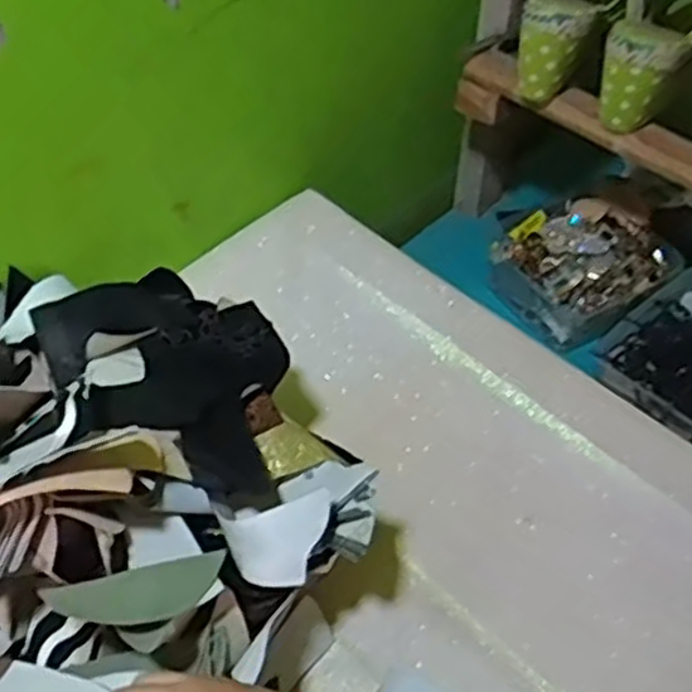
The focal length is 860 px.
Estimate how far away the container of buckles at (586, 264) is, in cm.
95.5
